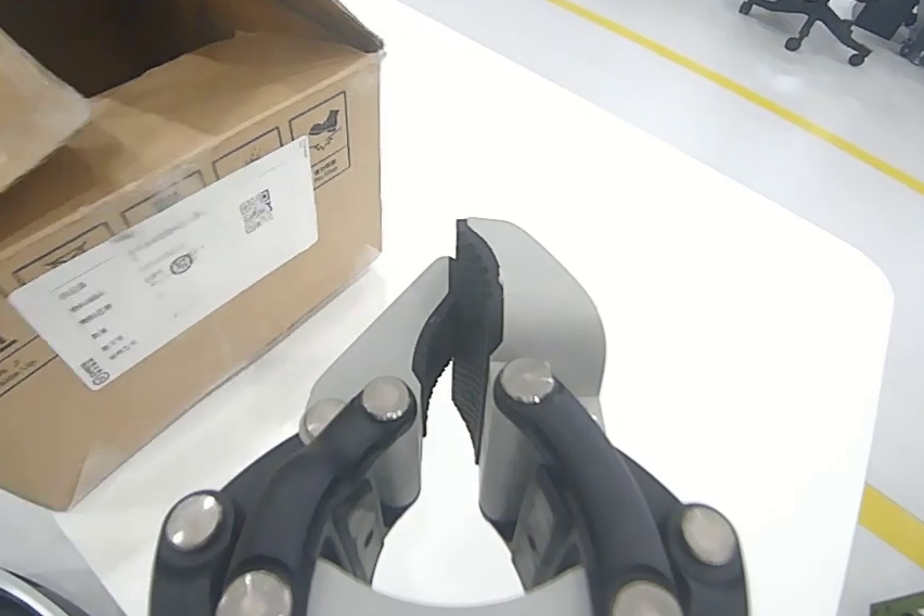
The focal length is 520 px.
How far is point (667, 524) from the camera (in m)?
0.070
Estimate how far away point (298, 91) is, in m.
0.236
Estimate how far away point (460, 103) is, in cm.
55.7
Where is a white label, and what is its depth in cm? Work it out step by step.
Pixel: (117, 303)
Edge pixels: (49, 343), (314, 200)
Apparent span = √((314 − 49)² + (343 − 200)²) = 301 px
True span ≈ 13.3 cm
Distance from the camera = focal length × true span ÷ apparent span = 520 × 13.3 ÷ 301 = 23.0 cm
